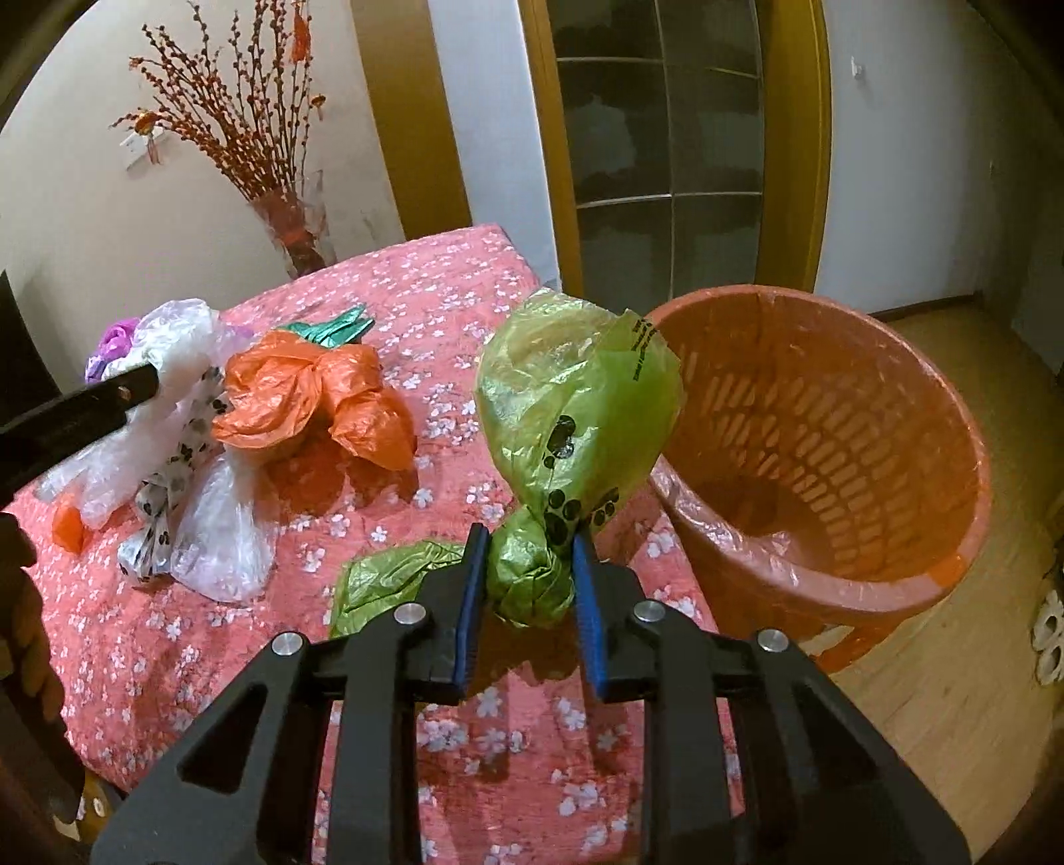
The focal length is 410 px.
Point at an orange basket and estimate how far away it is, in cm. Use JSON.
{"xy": [822, 476], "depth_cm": 35.1}
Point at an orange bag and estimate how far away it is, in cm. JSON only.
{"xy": [286, 382], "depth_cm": 18.5}
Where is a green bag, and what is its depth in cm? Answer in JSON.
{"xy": [578, 394], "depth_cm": 11.8}
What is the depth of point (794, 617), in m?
0.140
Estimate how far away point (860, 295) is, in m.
1.355
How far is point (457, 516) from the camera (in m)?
0.169
